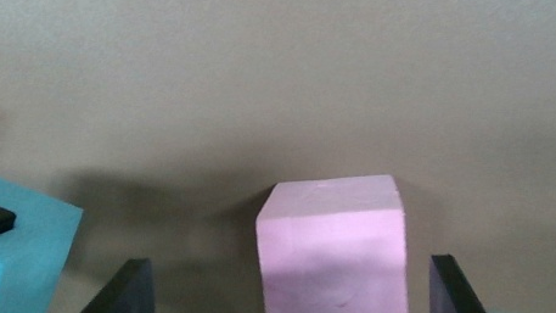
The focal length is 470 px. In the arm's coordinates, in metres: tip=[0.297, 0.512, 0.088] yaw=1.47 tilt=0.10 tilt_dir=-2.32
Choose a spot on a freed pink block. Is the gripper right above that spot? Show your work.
Freed pink block: at (330, 235)
Going straight down, the gripper lands at: (300, 238)
Gap right in the picture ≈ 0.012 m
Gap up in the picture ≈ 0.001 m
Picture right, in the arm's axes = (cos(yaw), sin(yaw)) = (cos(1.47), sin(1.47)) = (0.101, 0.995)
Picture up, in the arm's axes = (-sin(yaw), cos(yaw)) = (-0.995, 0.101)
Move = gap right * picture right + gap up * picture up = 0.012 * (0.101, 0.995) + 0.001 * (-0.995, 0.101) = (0.000, 0.012) m
New position = tip + move = (0.297, 0.512) + (0.000, 0.012) = (0.297, 0.524) m
Distance to move = sqrt(0.000^2 + 0.012^2) = 0.012 m
Lined up (within 0.02 m)? 0.012 < 0.02, so yes
